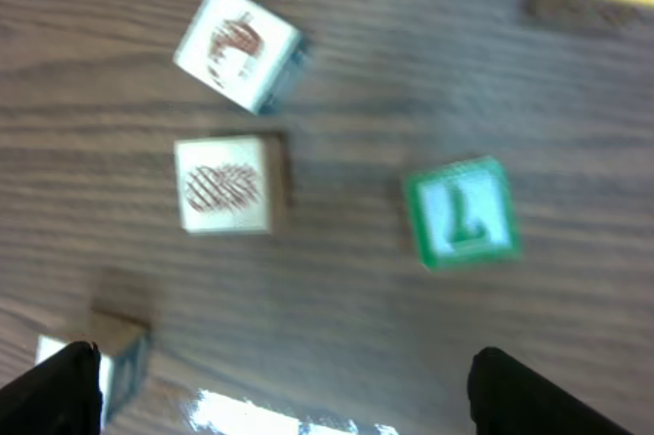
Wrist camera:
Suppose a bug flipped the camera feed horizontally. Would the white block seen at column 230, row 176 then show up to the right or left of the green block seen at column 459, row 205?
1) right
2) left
1)

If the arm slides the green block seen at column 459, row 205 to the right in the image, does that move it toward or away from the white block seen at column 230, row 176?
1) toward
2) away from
2)

